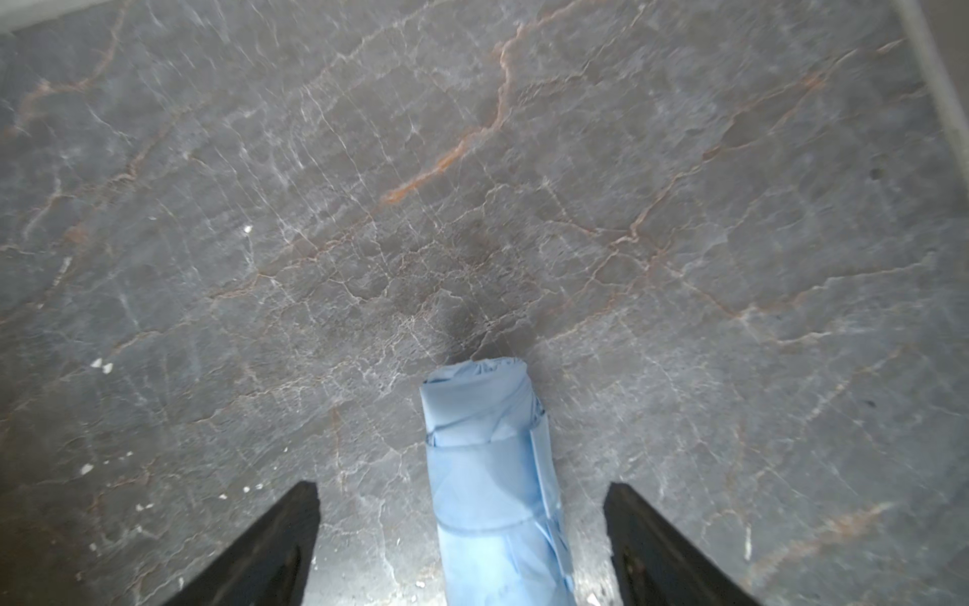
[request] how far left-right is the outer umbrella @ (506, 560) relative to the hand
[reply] 1.3 cm to the right
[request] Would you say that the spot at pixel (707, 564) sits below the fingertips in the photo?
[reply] yes
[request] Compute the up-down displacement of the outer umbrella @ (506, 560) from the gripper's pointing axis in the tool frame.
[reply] 4.1 cm down
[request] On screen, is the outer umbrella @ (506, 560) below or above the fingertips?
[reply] below
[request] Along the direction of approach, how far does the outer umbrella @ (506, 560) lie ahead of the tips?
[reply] 0.7 cm
